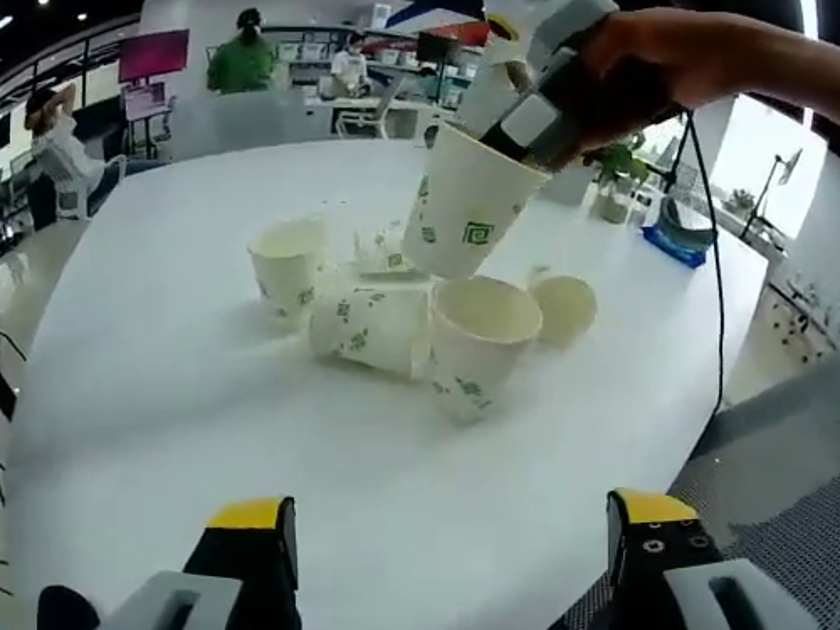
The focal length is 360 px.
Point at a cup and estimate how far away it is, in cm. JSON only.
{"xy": [476, 190], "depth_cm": 17.9}
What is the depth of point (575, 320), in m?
0.36
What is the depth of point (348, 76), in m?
2.91
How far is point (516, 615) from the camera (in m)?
0.16
